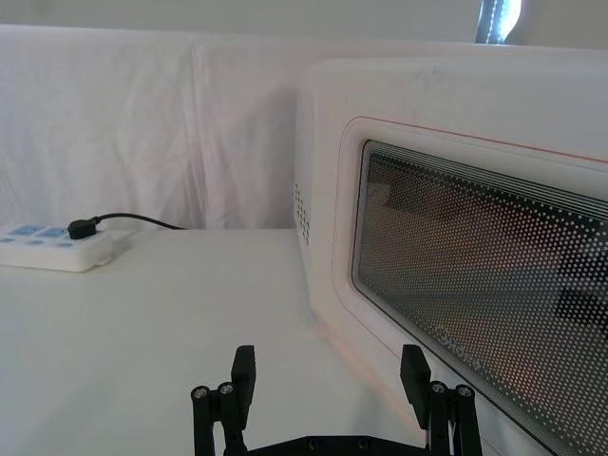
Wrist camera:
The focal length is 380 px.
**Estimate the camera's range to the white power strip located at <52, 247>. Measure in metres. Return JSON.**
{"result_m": 0.474}

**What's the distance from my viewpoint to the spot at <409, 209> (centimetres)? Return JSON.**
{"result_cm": 25.4}

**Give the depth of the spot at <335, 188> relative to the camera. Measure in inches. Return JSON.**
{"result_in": 12.7}

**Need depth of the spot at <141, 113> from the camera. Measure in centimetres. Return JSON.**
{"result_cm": 61.6}

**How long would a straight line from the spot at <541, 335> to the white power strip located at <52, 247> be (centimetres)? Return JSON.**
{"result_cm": 52.7}

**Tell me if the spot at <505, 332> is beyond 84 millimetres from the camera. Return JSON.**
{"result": true}

